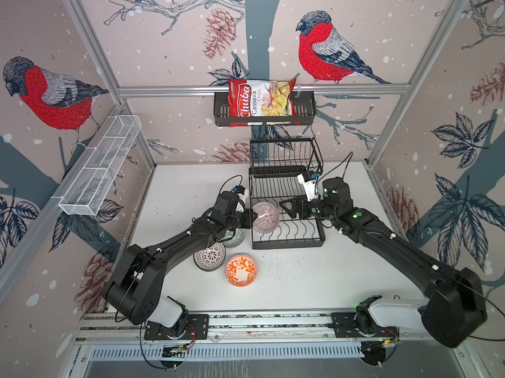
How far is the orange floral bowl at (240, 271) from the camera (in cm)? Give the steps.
Opposite edges: (228, 259), (253, 283)
Actual size ≈ 12.2 cm
Size in pixels = √((253 − 228)² + (283 − 259)²) = 35 px
Focal length ≈ 230 px
Distance = focal length × actual size ÷ size in pixels = 230 × 12.2 ÷ 35 = 80.2 cm
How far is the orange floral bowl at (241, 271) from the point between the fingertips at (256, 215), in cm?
21.8
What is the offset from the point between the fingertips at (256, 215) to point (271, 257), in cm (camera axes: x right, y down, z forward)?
6.0, 17.1, 2.9
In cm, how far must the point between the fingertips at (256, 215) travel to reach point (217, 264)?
22.6
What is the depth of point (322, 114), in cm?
106.7
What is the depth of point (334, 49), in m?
0.862
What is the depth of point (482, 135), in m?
0.652
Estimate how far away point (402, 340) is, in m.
0.710
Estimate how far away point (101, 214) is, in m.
0.874
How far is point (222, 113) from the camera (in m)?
0.948
